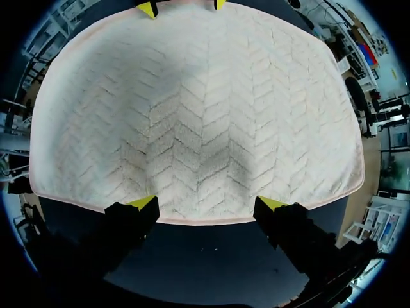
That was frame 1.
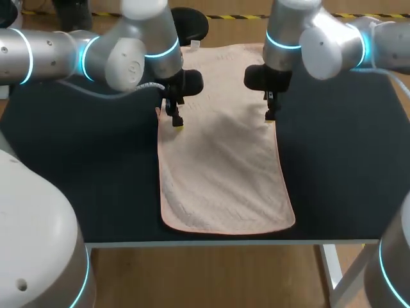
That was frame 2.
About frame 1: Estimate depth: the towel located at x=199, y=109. ~5.1 inches
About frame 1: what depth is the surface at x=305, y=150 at ~5.3 inches
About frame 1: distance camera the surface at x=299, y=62 ~5.5 inches
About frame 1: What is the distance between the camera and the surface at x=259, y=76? ~5.3 inches
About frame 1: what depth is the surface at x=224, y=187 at ~4.9 inches
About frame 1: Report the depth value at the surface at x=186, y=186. ~4.8 inches
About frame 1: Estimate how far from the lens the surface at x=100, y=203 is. ~4.4 inches
